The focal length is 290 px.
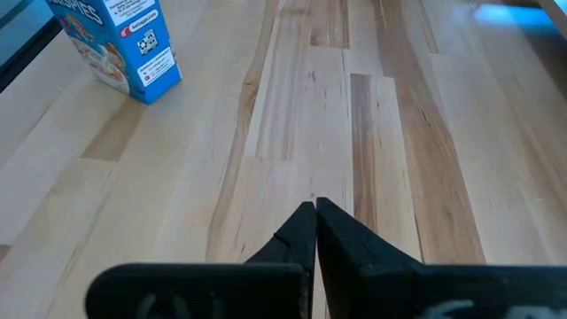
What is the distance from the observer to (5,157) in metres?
0.22

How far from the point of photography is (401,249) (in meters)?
0.19

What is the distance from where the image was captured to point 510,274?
0.04 metres

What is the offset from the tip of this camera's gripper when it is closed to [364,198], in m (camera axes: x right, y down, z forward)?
(0.046, 0.011, 0.105)

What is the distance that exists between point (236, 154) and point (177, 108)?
0.07 meters

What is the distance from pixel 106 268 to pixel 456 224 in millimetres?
237

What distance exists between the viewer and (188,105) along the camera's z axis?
258 millimetres

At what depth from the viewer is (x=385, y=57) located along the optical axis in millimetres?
311

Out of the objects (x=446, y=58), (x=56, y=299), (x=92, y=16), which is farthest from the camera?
(x=446, y=58)

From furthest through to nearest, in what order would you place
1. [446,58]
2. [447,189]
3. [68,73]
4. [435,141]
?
[446,58]
[68,73]
[435,141]
[447,189]

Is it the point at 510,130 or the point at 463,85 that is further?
the point at 463,85

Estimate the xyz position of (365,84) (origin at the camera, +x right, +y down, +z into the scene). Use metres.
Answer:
(0.077, -0.074, 0.285)

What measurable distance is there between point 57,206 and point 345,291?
220 mm

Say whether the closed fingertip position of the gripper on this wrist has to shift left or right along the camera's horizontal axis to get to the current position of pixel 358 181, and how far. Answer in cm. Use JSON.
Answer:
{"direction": "right", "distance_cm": 4.4}

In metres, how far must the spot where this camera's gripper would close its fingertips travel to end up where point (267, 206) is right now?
0.10

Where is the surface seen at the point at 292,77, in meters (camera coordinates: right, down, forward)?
(0.005, -0.081, 0.285)

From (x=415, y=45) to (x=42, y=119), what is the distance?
37.6 cm

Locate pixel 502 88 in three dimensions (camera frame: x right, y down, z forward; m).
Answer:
(0.219, -0.073, 0.291)

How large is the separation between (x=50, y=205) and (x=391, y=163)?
0.835 ft

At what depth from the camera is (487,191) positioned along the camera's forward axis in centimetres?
22.1

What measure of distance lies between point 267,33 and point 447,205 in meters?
0.25

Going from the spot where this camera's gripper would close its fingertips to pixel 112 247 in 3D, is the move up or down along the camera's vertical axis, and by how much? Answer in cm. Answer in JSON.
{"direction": "down", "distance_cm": 3.9}

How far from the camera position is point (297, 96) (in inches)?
10.67

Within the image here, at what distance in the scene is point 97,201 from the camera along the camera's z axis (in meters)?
0.20

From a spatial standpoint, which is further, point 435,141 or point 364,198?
point 435,141

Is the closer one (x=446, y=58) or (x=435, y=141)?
(x=435, y=141)

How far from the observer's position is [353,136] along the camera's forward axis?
0.25 meters
